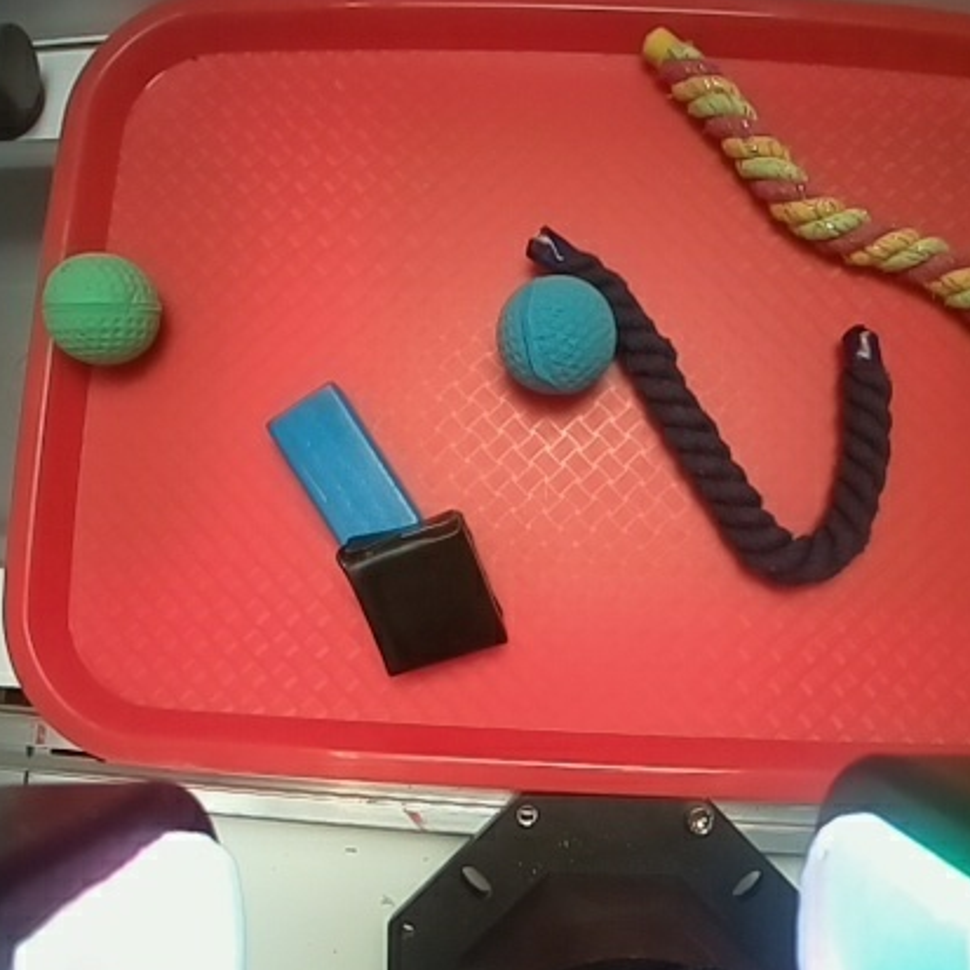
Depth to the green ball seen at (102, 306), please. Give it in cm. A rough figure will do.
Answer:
~28 cm
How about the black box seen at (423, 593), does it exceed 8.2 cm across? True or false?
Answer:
False
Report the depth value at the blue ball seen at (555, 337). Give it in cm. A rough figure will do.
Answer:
~27 cm
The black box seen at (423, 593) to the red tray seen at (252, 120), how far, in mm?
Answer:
~215 mm
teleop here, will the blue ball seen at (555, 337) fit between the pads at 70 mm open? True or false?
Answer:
True
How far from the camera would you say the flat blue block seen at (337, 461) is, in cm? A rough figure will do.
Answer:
~28 cm
